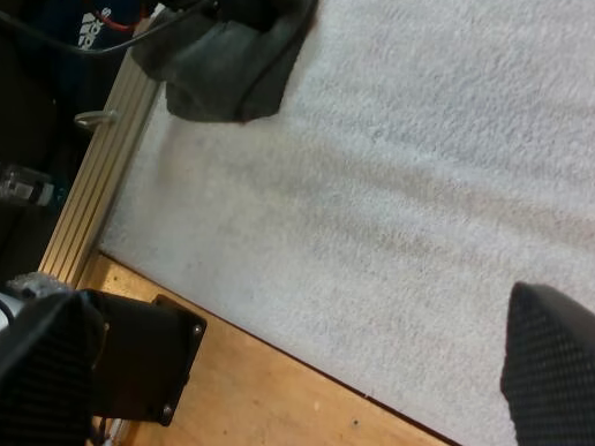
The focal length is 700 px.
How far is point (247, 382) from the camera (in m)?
0.576
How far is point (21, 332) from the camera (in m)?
0.093
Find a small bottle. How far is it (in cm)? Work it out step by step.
Pixel: (17, 186)
Edges: (4, 202), (14, 164)
Apparent size = √((14 − 4)² + (202 − 164)²) = 39 px
Real size ≈ 10.8 cm
Distance from the camera = focal length × real size ÷ apparent size = 700 × 10.8 ÷ 39 = 193.8 cm
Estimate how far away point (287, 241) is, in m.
0.578
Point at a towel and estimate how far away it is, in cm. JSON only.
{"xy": [432, 168], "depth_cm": 48.9}
